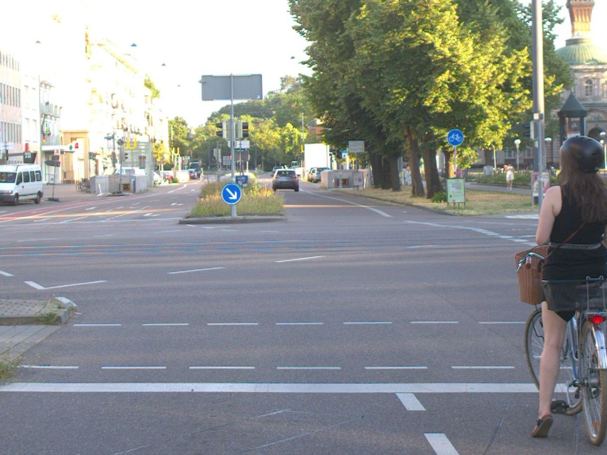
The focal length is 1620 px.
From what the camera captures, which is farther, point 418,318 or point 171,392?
point 418,318

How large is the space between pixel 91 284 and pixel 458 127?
4381 cm

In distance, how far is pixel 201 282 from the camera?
892 inches

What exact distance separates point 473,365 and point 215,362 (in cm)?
216

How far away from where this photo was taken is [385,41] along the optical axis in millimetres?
66413

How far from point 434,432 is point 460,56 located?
5459 cm

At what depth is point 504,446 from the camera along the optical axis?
9.37 meters

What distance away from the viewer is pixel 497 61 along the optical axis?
6761 centimetres

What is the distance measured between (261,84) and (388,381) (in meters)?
41.2

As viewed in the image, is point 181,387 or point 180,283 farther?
point 180,283

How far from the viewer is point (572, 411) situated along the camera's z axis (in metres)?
9.60

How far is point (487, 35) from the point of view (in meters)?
67.0

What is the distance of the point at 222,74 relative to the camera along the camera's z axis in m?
52.9

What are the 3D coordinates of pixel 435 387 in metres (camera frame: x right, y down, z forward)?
(0.96, 1.16, 11.89)

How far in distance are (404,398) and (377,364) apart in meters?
2.06

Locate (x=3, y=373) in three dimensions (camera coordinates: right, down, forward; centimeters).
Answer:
(-221, 107, 1191)

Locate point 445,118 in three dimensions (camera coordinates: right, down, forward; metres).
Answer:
(5.93, -4.52, 67.66)

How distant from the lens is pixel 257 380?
12.2 meters

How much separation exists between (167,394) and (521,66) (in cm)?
5711

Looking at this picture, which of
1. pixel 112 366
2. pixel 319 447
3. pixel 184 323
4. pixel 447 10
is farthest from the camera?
pixel 447 10

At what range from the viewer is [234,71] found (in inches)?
2086

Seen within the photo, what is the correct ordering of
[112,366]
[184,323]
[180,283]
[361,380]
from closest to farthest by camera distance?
[361,380] < [112,366] < [184,323] < [180,283]

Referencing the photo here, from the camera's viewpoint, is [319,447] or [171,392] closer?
[319,447]
